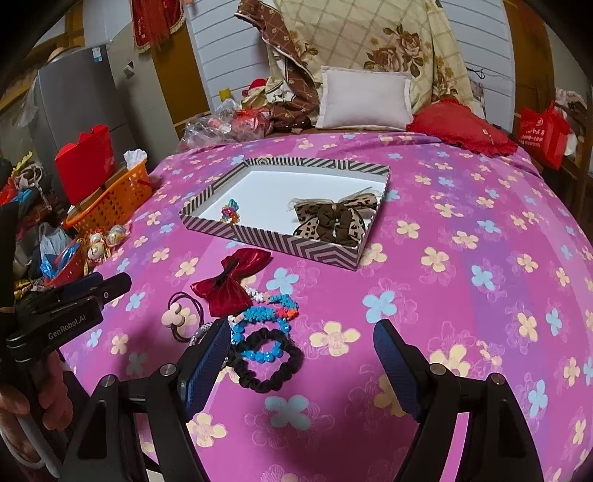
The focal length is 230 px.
Question: quick check: the spot at pixel (175, 298) or the spot at pixel (374, 110) closer to cam? Reply in plain English.
Answer: The spot at pixel (175, 298) is in front.

Question: the spot at pixel (139, 373) further from lens than the spot at pixel (203, 255)
Answer: No

Question: Of the spot at pixel (334, 324) and the spot at pixel (146, 138), which has the smaller depth? Reply in plain English.
Answer: The spot at pixel (334, 324).

Question: Quick one: depth of the spot at pixel (187, 93)? Reply in plain English.
Answer: Maybe 100.6 centimeters.

Question: Estimate how far the spot at pixel (374, 110) lies from the spot at pixel (175, 298) in the physical scene. Reply in plain English.
Answer: About 92.9 centimeters.

